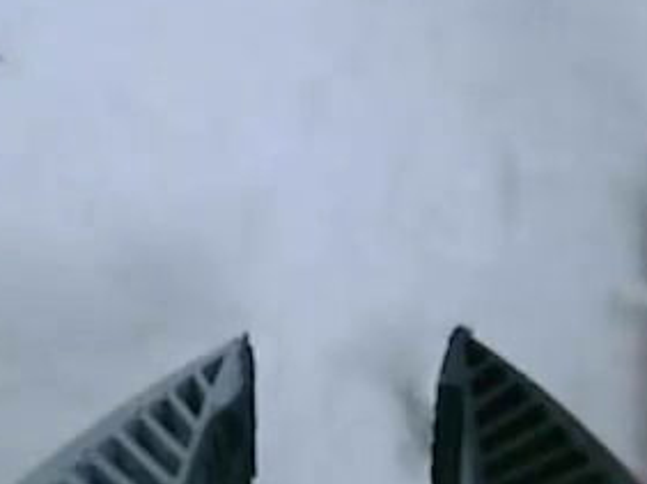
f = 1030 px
**Question:** 0.4 m: is the point at x=136, y=340 farther than that from the camera? Return JSON.
**Answer:** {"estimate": false}

**Question:** How far is the point at x=634, y=306 from me, looking through this camera, in m? Return JSON.
**Answer:** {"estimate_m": 0.175}

**Question:** How distant is the point at x=613, y=361 from the point at x=404, y=299, in m? Return JSON.
**Answer:** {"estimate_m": 0.036}

**Question:** What's the depth of the point at x=251, y=232 in this frame, in m? Return JSON.
**Answer:** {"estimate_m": 0.176}

**Question:** Less than 0.09 m from the camera: is that where the point at x=404, y=299 is? Return JSON.
**Answer:** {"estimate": false}

**Question:** how far apart the point at x=143, y=106 and the point at x=251, y=232
[m] Return JSON.
**Answer:** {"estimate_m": 0.029}

